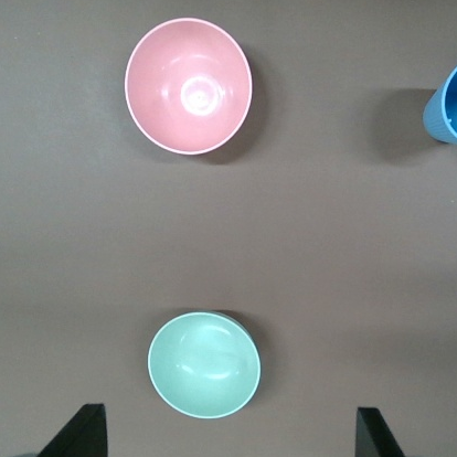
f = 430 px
Compute the distance along the gripper's forward axis from the finger tips to the pink bowl at (188, 72). A rough figure will do. Tell me briefly.
Answer:
Estimated 0.35 m.
How far away along the pointing direction is the green bowl at (202, 358) from the gripper fingertips? A rough figure will do. Tell me briefly.
Answer:
Roughly 0.38 m ahead of the tips.
I need to point straight at the pink bowl at (188, 72). How much left/right, how much up/down? A rough figure will do. Answer in a sentence.
Answer:
Go 0.07 m left and 0.24 m up.
What side-to-side motion aligns the claw with the green bowl at (202, 358)? A rough figure will do. Tell me briefly.
Answer:
Maybe 0.06 m left.
